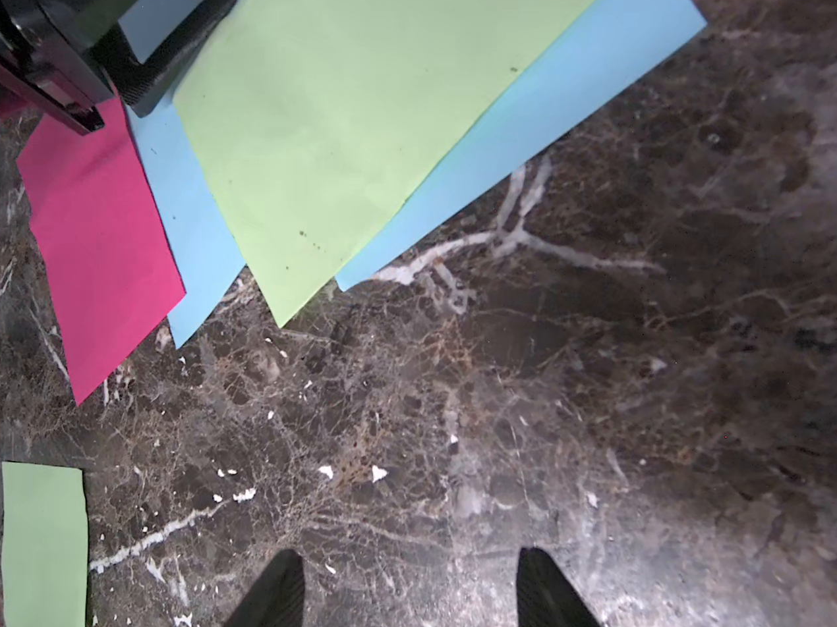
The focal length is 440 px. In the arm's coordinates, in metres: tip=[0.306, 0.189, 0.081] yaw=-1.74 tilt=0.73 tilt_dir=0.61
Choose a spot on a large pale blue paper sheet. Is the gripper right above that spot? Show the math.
Large pale blue paper sheet: at (643, 19)
Spot straight below the gripper: (517, 474)
Gap right in the image ≈ 0.040 m
Gap up in the image ≈ 0.135 m
Image right, in the arm's axes = (cos(yaw), sin(yaw)) = (cos(-1.74), sin(-1.74)) = (-0.168, -0.986)
Image up, in the arm's axes = (-sin(yaw), cos(yaw)) = (0.986, -0.168)
Move = gap right * image right + gap up * image up = 0.040 * (-0.168, -0.986) + 0.135 * (0.986, -0.168) = (0.126, -0.062) m
New position = tip + move = (0.306, 0.189) + (0.126, -0.062) = (0.432, 0.127) m
Length of the move = sqrt(0.126^2 + (-0.062)^2) = 0.140 m
Lined up (within 0.02 m)? 0.140 >= 0.02, so no
